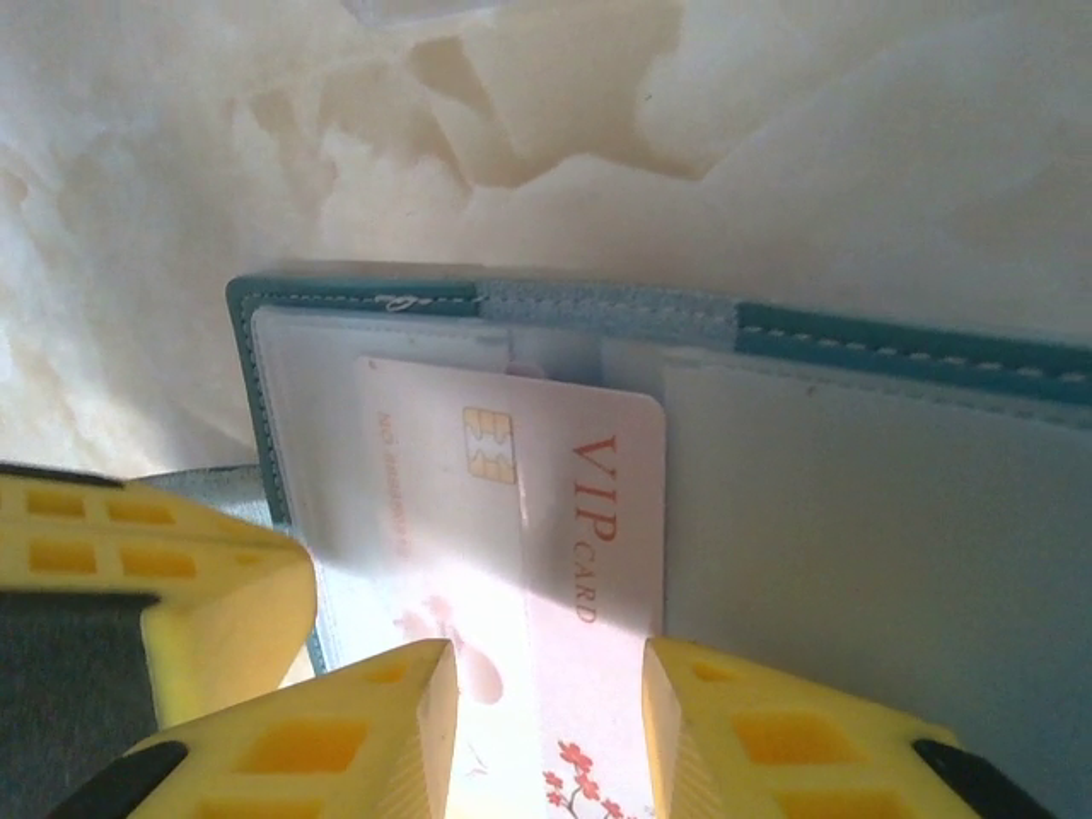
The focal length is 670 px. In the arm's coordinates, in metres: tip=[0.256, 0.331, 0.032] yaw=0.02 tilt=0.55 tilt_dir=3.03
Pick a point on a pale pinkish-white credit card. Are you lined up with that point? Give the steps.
Pale pinkish-white credit card: pixel (517, 487)
Where the gripper would land: (594, 617)
Offset right in the picture: about -0.014 m
Offset up in the picture: about 0.018 m
Picture right, in the arm's axes = (cos(yaw), sin(yaw)) = (cos(0.02), sin(0.02)) = (1.000, 0.020)
Picture up, in the arm's axes = (-sin(yaw), cos(yaw)) = (-0.020, 1.000)
Move = offset right * picture right + offset up * picture up = -0.014 * (1.000, 0.020) + 0.018 * (-0.020, 1.000) = (-0.014, 0.018) m
New position = tip + move = (0.256, 0.331) + (-0.014, 0.018) = (0.242, 0.349) m
Length of the move = sqrt((-0.014)^2 + 0.018^2) = 0.023 m
Lined up (within 0.02 m)? 0.023 >= 0.02, so no
